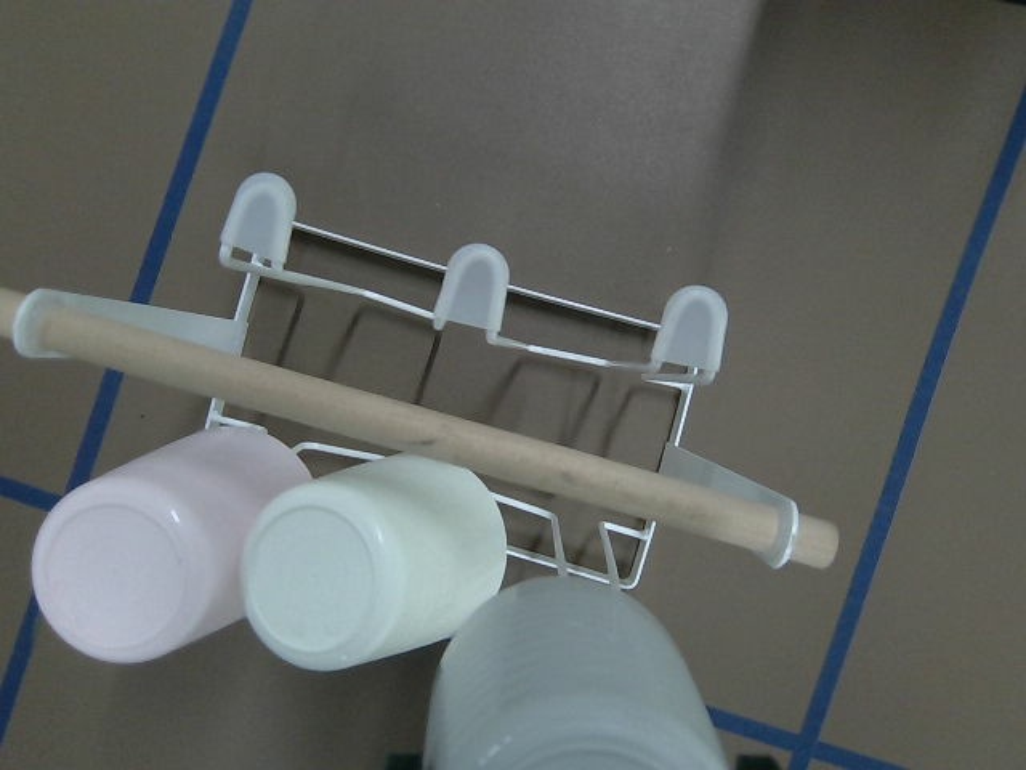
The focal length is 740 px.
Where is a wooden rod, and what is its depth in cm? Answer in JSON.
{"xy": [189, 368], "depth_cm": 20.9}
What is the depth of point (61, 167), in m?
0.379
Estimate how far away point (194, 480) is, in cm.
23.7
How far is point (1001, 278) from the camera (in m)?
0.386
